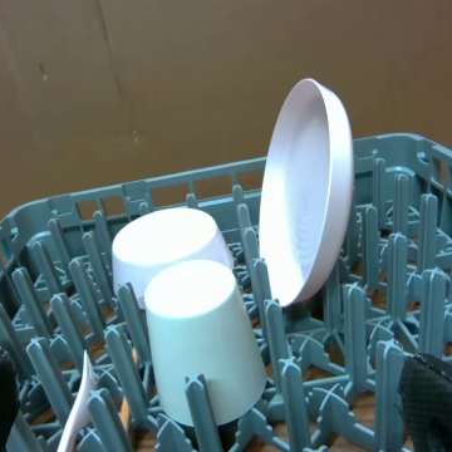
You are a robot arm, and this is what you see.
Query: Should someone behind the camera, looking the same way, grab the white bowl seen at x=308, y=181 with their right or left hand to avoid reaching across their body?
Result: Right.
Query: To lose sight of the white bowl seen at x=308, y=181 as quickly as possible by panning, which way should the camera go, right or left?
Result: Left.
